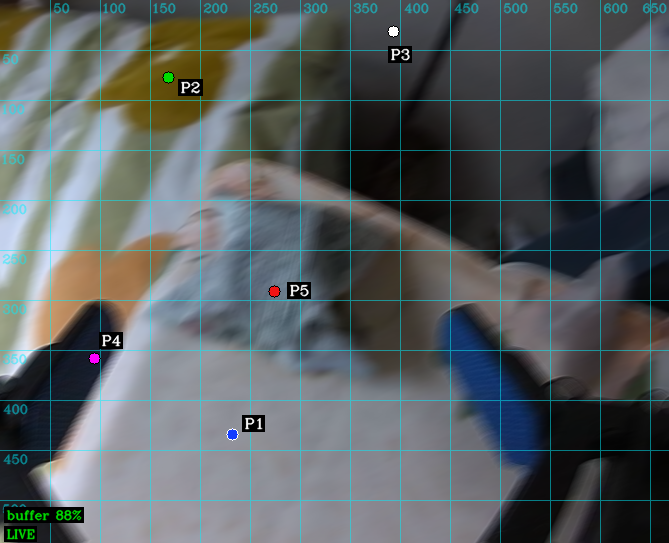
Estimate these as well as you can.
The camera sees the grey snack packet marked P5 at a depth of 17.4 cm.
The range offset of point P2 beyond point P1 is 21.1 cm.
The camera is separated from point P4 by 9.0 cm.
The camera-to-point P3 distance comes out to 59.0 cm.
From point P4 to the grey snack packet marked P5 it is 9.3 cm.
